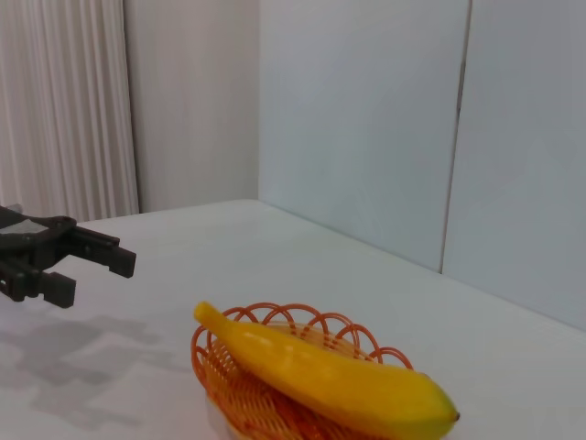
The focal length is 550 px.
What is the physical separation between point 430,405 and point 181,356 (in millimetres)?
212

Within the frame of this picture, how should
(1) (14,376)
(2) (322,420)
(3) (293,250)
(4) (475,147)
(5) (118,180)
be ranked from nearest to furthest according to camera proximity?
(2) (322,420) → (1) (14,376) → (4) (475,147) → (3) (293,250) → (5) (118,180)

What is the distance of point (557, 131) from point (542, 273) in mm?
128

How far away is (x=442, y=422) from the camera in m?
0.29

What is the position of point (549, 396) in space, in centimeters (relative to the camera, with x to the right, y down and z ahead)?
(17.3, 12.1, 38.7)

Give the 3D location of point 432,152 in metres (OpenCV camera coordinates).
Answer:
(0.142, -0.073, 0.590)

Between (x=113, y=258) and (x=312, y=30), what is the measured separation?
17.81 inches

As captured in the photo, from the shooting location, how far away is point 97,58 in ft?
4.83

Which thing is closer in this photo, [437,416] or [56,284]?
[437,416]

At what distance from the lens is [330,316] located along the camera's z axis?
41.6 centimetres

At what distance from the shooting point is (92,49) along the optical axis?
146.2 centimetres

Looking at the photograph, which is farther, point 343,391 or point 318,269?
point 318,269

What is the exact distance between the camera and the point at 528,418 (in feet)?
1.19

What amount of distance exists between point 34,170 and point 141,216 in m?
0.86

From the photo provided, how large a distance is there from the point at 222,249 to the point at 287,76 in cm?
28.3

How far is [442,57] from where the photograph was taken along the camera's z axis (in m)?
0.56

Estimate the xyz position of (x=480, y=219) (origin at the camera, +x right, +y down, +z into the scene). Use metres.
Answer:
(0.180, -0.002, 0.554)

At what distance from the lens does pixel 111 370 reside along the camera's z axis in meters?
0.41

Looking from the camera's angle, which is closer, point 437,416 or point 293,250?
point 437,416

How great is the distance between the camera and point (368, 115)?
667mm

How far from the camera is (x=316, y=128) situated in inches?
29.90

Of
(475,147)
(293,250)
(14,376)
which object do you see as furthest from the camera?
(293,250)

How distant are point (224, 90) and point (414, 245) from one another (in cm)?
63.4
